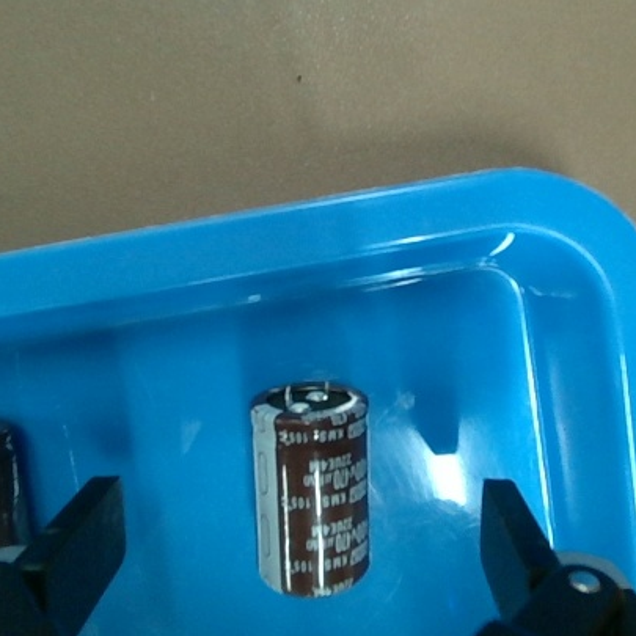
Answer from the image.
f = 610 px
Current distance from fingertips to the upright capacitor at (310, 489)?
24 millimeters.
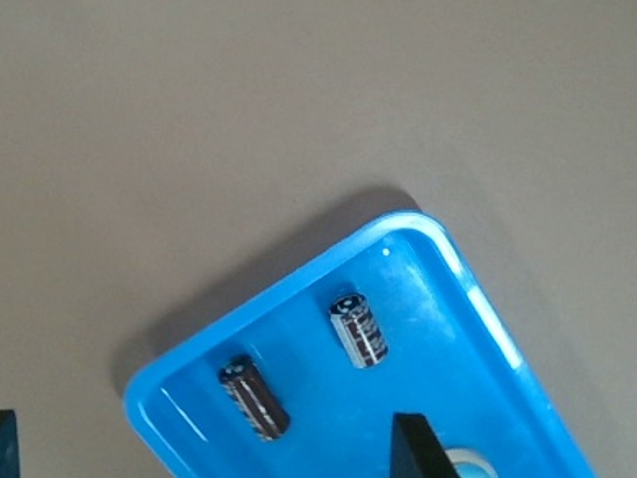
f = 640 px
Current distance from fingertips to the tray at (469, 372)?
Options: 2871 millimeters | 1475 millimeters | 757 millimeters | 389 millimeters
389 millimeters
